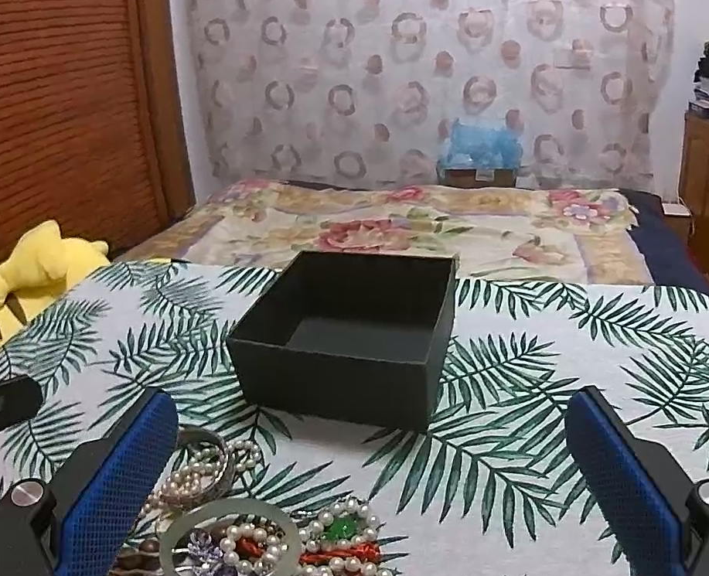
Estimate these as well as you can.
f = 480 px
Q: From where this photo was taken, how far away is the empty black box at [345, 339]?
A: Roughly 38 cm.
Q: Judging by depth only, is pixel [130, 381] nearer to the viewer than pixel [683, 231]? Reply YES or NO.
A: YES.
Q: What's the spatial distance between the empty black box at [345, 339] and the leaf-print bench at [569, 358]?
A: Roughly 17 cm.
